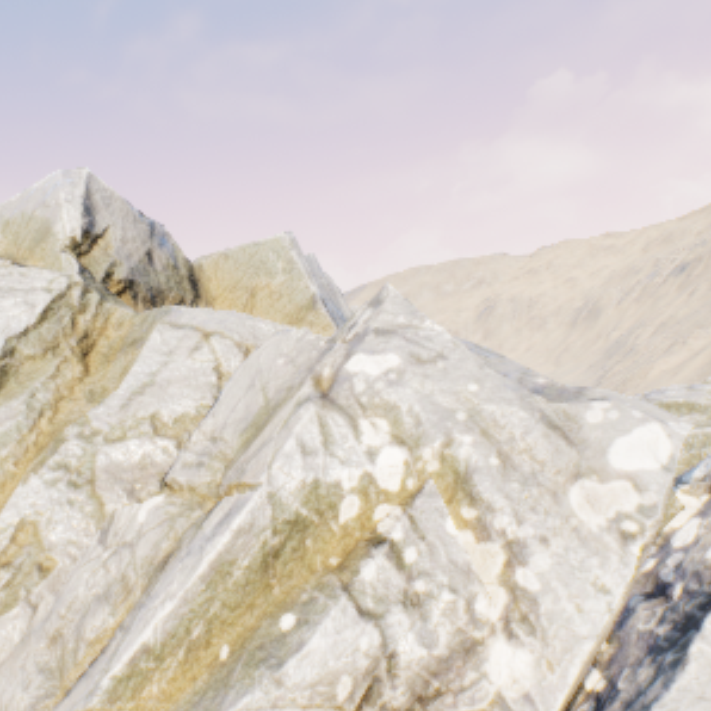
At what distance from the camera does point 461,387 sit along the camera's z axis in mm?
10299

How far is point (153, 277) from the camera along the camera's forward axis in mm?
18805

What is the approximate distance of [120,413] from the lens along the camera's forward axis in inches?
549

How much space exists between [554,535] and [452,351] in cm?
308

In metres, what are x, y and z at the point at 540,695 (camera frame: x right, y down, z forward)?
(1.52, 2.95, 7.53)

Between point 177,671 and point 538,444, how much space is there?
15.6ft

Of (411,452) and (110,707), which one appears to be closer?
(110,707)

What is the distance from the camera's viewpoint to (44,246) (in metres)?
16.7

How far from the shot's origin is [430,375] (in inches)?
412

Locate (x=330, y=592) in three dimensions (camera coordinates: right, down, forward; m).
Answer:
(-0.34, 2.44, 8.33)

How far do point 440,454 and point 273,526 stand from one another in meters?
2.15

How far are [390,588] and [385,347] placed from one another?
11.8 feet

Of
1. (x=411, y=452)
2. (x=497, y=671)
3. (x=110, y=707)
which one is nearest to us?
(x=497, y=671)

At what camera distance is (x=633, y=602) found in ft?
30.3

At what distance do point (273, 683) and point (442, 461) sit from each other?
3.18 meters

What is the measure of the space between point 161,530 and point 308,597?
333cm

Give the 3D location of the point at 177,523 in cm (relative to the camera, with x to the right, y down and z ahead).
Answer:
(-257, 236, 1080)

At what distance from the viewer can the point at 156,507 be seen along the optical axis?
11.4m

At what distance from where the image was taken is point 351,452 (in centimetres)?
944

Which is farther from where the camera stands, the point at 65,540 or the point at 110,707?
the point at 65,540

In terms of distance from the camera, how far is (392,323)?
37.3 ft

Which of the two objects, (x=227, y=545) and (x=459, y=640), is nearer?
(x=459, y=640)

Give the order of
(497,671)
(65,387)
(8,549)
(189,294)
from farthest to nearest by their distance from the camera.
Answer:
(189,294), (65,387), (8,549), (497,671)
